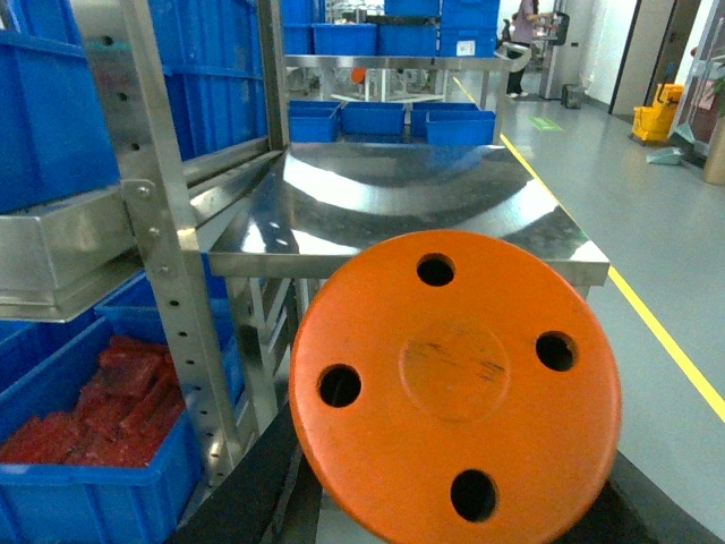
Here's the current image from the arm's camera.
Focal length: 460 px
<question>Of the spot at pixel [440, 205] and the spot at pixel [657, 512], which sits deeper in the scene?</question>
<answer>The spot at pixel [440, 205] is deeper.</answer>
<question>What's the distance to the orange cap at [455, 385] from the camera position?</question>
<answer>About 0.06 m from the camera.</answer>
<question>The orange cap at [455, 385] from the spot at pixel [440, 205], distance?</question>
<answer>About 0.74 m, straight-line.</answer>
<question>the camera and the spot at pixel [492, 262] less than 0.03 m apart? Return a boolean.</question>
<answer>false</answer>
